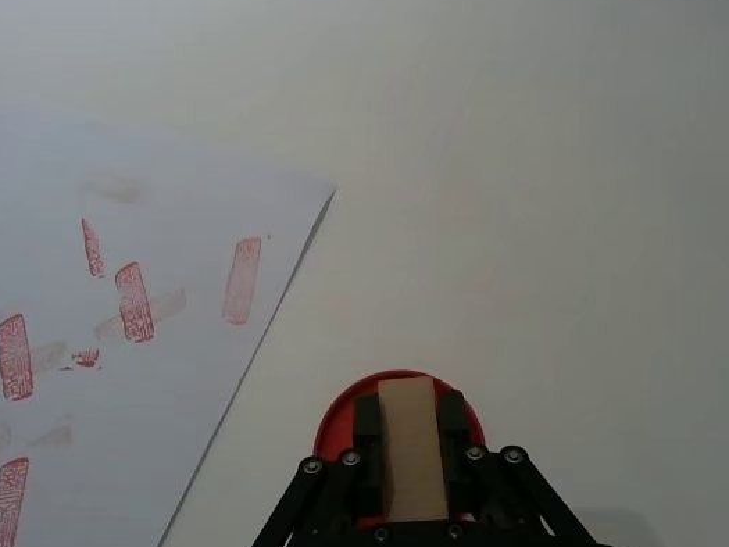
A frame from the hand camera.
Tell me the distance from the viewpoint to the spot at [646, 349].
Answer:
22.0 cm
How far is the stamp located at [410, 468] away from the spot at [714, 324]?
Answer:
15.3 cm
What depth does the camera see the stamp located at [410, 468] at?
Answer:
15.7 cm
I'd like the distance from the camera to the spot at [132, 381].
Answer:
23.6 cm
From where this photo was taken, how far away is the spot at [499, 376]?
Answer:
22.1 cm
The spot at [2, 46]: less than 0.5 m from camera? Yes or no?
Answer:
Yes
